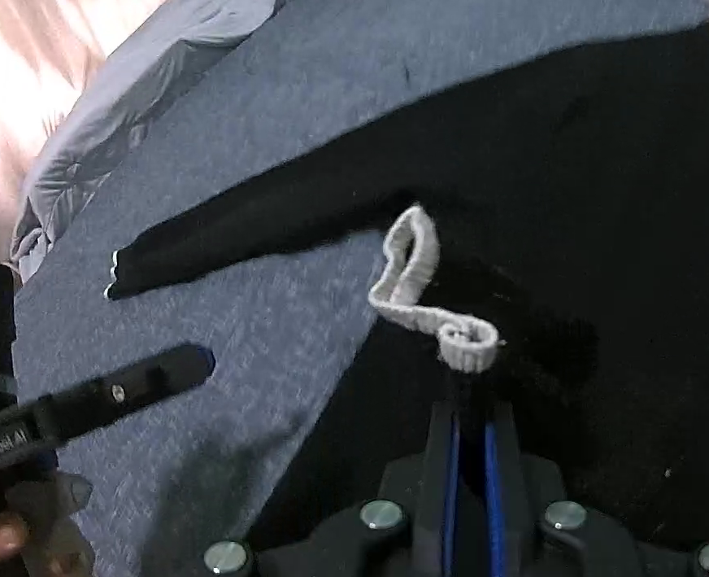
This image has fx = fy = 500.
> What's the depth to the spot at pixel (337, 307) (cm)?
approximately 33.4cm
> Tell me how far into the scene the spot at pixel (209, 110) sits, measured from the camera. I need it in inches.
approximately 30.7in
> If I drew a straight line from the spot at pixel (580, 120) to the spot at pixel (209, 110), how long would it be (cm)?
approximately 64.8cm
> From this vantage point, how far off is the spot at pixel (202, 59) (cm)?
approximately 96.9cm
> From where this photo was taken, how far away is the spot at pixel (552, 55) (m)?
approximately 0.352m
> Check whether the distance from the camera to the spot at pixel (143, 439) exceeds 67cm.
nope
